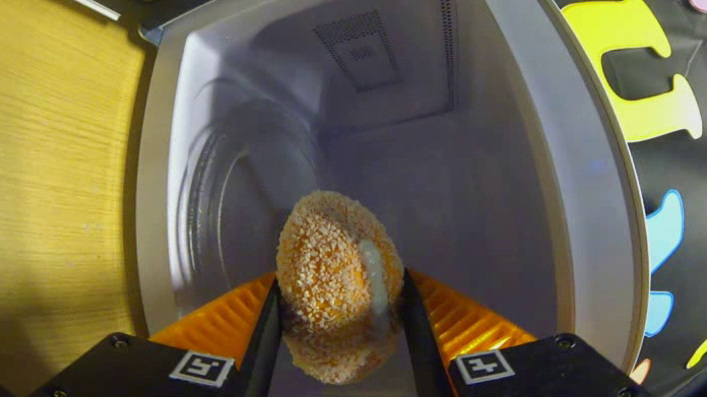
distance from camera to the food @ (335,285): 116 mm
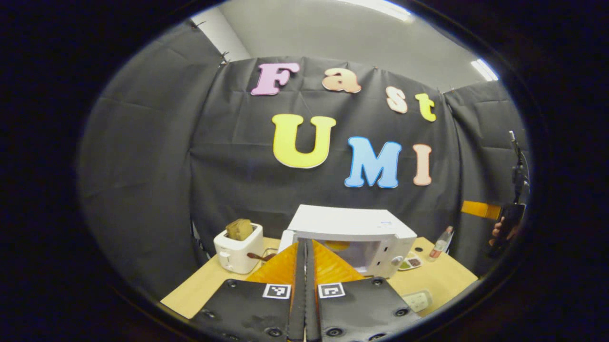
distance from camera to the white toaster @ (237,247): 410 mm
